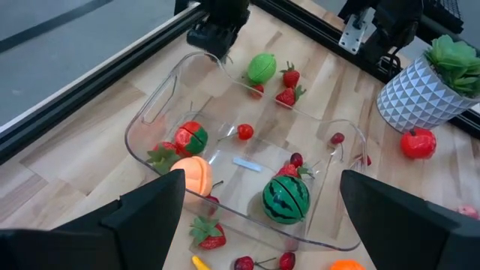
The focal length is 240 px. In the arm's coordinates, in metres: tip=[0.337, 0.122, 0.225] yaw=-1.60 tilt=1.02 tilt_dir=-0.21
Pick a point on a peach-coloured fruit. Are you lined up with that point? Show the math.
Peach-coloured fruit: at (193, 172)
Where the gripper would land, going straight down: (198, 263)
Offset right in the picture ~ -0.023 m
Offset up in the picture ~ 0.087 m
Picture right, in the arm's axes = (cos(yaw), sin(yaw)) = (cos(-1.60), sin(-1.60)) = (-0.029, -1.000)
Picture up, in the arm's axes = (-sin(yaw), cos(yaw)) = (1.000, -0.029)
Move = offset right * picture right + offset up * picture up = -0.023 * (-0.029, -1.000) + 0.087 * (1.000, -0.029) = (0.088, 0.020) m
Goal = tip + move = (0.337, 0.122) + (0.088, 0.020) = (0.425, 0.142) m
Length of the move = sqrt(0.088**2 + 0.020**2) = 0.090 m
Lined up (within 0.02 m)? 0.090 >= 0.02, so no
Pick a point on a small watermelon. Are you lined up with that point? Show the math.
Small watermelon: at (285, 199)
Where the gripper would land, going straight down: (198, 263)
Offset right in the picture ~ 0.087 m
Offset up in the picture ~ 0.065 m
Picture right, in the arm's axes = (cos(yaw), sin(yaw)) = (cos(-1.60), sin(-1.60)) = (-0.029, -1.000)
Picture up, in the arm's axes = (-sin(yaw), cos(yaw)) = (1.000, -0.029)
Move = offset right * picture right + offset up * picture up = 0.087 * (-0.029, -1.000) + 0.065 * (1.000, -0.029) = (0.062, -0.089) m
Goal = tip + move = (0.337, 0.122) + (0.062, -0.089) = (0.399, 0.033) m
Length of the move = sqrt(0.062**2 + (-0.089)**2) = 0.108 m
Lined up (within 0.02 m)? 0.108 >= 0.02, so no
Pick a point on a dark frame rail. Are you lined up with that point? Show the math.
Dark frame rail: at (90, 82)
Where the gripper would land, going straight down: (198, 263)
Offset right in the picture ~ -0.183 m
Offset up in the picture ~ 0.222 m
Picture right, in the arm's axes = (cos(yaw), sin(yaw)) = (cos(-1.60), sin(-1.60)) = (-0.029, -1.000)
Picture up, in the arm's axes = (-sin(yaw), cos(yaw)) = (1.000, -0.029)
Move = offset right * picture right + offset up * picture up = -0.183 * (-0.029, -1.000) + 0.222 * (1.000, -0.029) = (0.227, 0.177) m
Goal = tip + move = (0.337, 0.122) + (0.227, 0.177) = (0.564, 0.299) m
Length of the move = sqrt(0.227**2 + 0.177**2) = 0.288 m
Lined up (within 0.02 m)? 0.288 >= 0.02, so no
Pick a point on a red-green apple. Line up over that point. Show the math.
Red-green apple: at (190, 138)
Where the gripper would land, going straight down: (198, 263)
Offset right in the picture ~ -0.031 m
Offset up in the picture ~ 0.136 m
Picture right, in the arm's axes = (cos(yaw), sin(yaw)) = (cos(-1.60), sin(-1.60)) = (-0.029, -1.000)
Picture up, in the arm's axes = (-sin(yaw), cos(yaw)) = (1.000, -0.029)
Move = offset right * picture right + offset up * picture up = -0.031 * (-0.029, -1.000) + 0.136 * (1.000, -0.029) = (0.137, 0.027) m
Goal = tip + move = (0.337, 0.122) + (0.137, 0.027) = (0.474, 0.149) m
Length of the move = sqrt(0.137**2 + 0.027**2) = 0.140 m
Lined up to begin with (within 0.02 m)? 0.140 >= 0.02, so no
